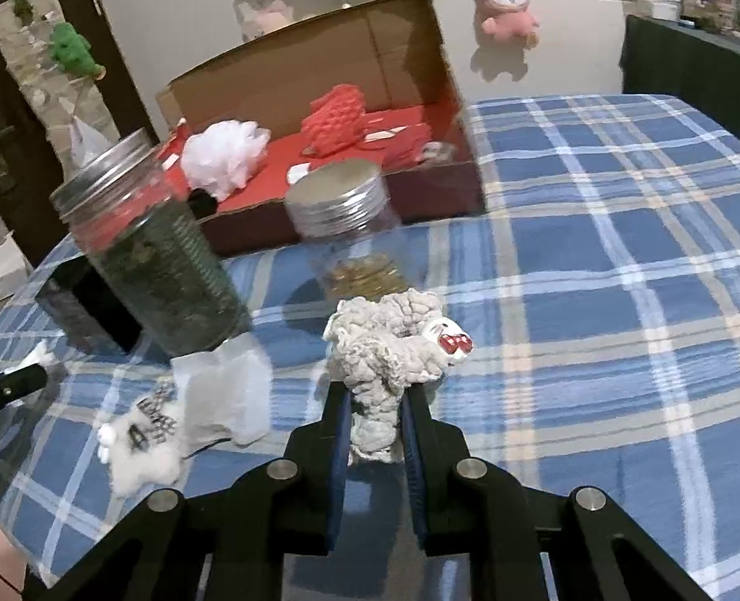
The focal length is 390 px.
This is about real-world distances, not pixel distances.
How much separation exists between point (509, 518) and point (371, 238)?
0.377 feet

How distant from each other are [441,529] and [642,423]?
0.102 meters

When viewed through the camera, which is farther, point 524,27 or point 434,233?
point 524,27

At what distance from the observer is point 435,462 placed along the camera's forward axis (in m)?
0.084

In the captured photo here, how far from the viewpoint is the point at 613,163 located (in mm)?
244

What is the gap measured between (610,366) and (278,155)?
15.71 inches

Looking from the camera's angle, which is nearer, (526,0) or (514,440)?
(514,440)

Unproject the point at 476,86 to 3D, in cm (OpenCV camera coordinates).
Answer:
(35.5, -71.6, 113.0)

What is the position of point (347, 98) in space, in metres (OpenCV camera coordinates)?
(-0.023, -0.204, 0.358)

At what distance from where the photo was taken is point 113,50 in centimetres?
107.5

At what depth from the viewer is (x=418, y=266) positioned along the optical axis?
0.713 ft

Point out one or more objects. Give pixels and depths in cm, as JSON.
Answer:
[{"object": "grey-white plush", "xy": [144, 439], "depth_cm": 16.4}, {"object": "table", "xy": [661, 333], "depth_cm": 13.8}, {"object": "nubby grey plush", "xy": [389, 359], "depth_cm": 11.8}]

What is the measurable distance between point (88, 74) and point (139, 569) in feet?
5.094

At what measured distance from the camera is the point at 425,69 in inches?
15.42

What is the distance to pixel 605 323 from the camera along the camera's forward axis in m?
0.153

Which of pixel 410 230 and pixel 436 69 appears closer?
pixel 410 230

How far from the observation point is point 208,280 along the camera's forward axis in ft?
0.610

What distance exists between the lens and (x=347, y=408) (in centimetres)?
11.0
